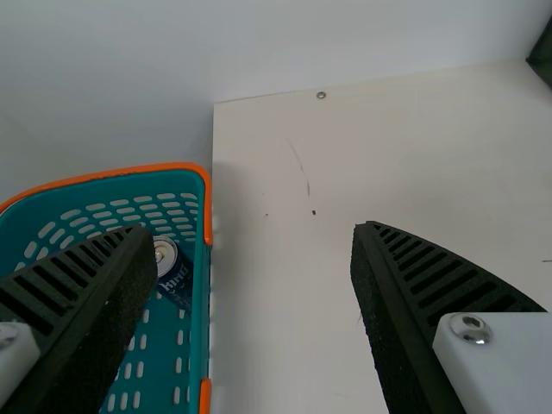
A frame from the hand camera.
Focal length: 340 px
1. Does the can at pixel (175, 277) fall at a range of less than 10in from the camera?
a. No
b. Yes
a. No
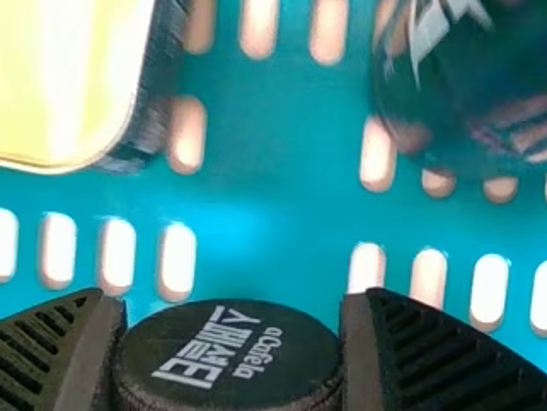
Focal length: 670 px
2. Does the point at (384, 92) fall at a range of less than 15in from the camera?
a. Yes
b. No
a. Yes
